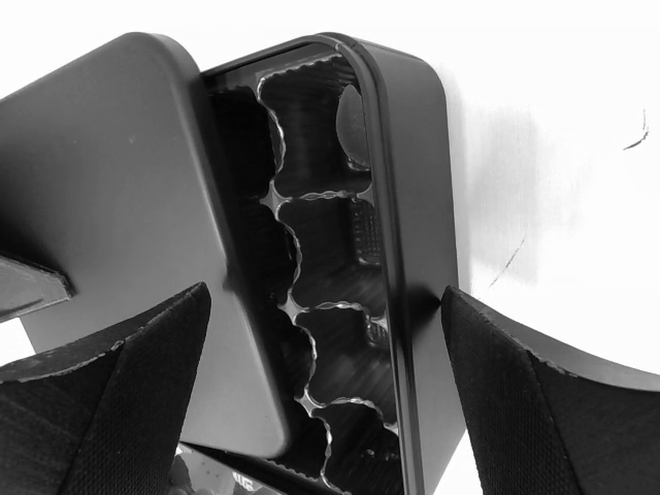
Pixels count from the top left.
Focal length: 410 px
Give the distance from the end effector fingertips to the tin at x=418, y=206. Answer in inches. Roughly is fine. 2
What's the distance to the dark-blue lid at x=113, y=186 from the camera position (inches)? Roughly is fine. 7
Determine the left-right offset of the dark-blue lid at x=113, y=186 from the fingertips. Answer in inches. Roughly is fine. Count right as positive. -3
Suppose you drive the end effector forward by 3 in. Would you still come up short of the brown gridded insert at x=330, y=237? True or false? False
